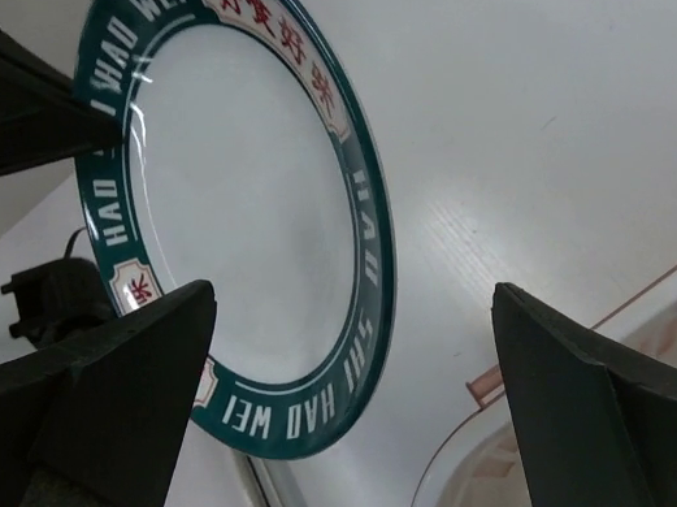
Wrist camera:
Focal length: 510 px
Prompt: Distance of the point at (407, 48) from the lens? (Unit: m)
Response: 0.551 metres.

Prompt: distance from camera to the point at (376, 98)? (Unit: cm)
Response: 54.6 centimetres.

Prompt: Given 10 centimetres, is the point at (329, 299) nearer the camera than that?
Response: No.

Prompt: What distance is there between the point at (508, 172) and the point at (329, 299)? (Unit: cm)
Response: 32.8 centimetres.

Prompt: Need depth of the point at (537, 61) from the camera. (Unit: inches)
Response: 18.7 inches.

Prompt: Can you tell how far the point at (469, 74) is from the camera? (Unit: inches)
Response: 19.9 inches.

